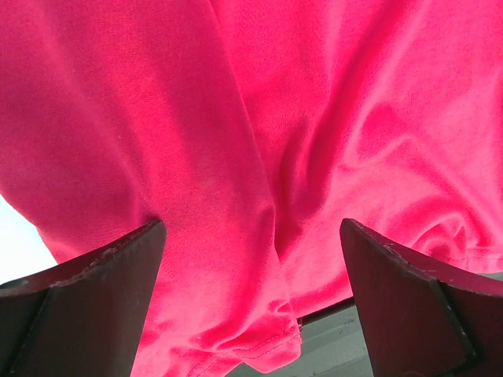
forward reach from the gripper tips to the pink cloth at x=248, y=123 ... 0.024 m
